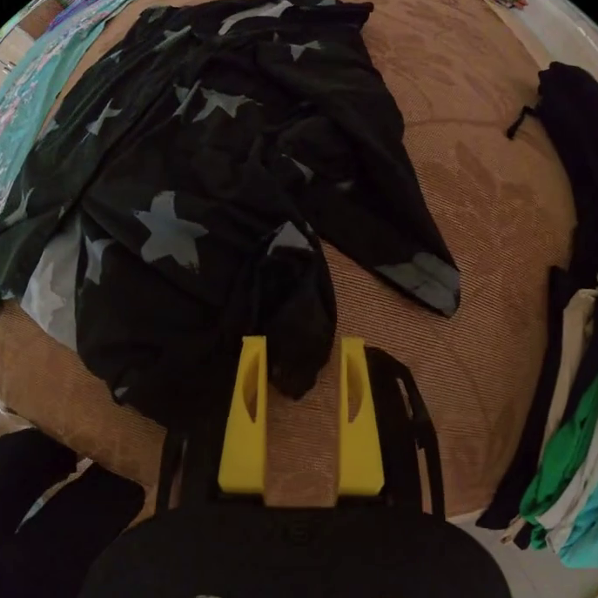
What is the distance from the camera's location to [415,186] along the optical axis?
0.173 m

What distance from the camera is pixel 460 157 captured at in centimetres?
20.2

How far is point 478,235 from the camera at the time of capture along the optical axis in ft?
0.645

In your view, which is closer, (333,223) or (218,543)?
(218,543)

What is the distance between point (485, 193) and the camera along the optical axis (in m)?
0.200

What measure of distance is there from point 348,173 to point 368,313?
0.117 meters

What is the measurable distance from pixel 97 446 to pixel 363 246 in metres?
0.327

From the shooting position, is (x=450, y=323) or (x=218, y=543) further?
(x=450, y=323)

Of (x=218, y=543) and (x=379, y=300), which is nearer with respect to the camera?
(x=218, y=543)

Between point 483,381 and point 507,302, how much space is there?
8.3cm

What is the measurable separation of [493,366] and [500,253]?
11.2 cm

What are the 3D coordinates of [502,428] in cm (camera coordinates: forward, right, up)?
(18.4, 22.6, -12.9)

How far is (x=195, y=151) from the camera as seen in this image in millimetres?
188

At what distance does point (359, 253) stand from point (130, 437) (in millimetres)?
268

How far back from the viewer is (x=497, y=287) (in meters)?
0.194

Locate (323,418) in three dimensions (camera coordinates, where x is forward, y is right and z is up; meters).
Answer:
(0.185, 0.021, -0.098)

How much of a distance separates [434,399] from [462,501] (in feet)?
0.500

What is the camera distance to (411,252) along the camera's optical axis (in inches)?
7.35

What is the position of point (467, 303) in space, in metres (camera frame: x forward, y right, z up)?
(0.193, 0.153, 0.002)

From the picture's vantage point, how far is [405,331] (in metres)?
0.194

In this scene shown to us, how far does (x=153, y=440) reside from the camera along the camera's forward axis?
174 millimetres
